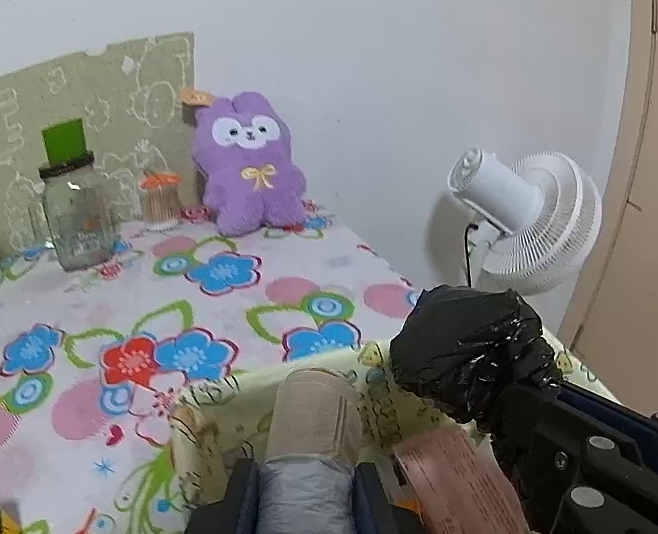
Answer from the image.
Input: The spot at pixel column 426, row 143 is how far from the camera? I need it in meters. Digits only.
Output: 0.764
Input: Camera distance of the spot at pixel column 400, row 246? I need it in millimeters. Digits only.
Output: 857
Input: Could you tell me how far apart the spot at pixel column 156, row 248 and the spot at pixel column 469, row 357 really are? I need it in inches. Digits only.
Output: 18.1
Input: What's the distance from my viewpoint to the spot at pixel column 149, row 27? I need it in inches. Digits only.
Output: 19.2
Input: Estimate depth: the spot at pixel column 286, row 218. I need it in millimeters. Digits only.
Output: 544
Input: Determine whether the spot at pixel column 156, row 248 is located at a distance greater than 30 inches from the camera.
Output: No.
